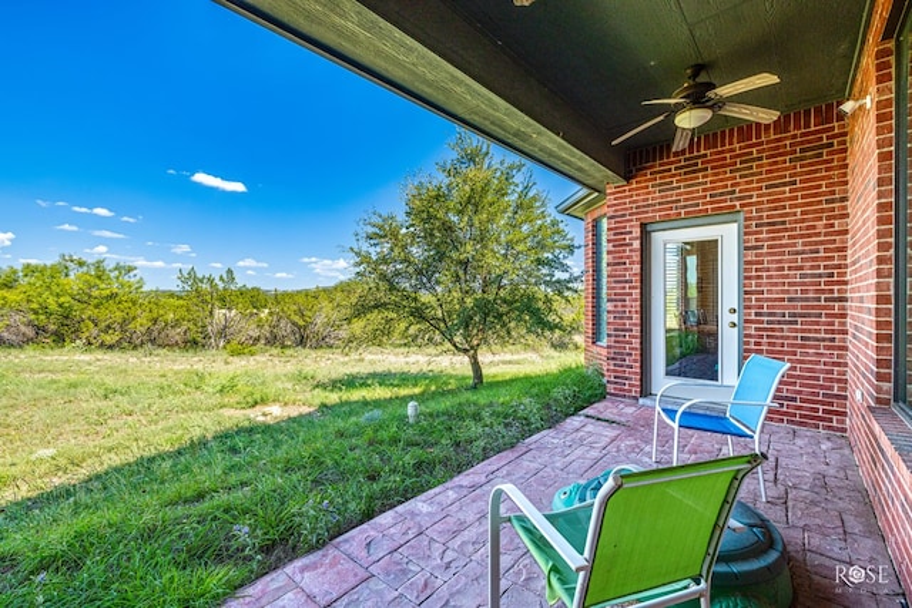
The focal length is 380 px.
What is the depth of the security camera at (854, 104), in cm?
272.9
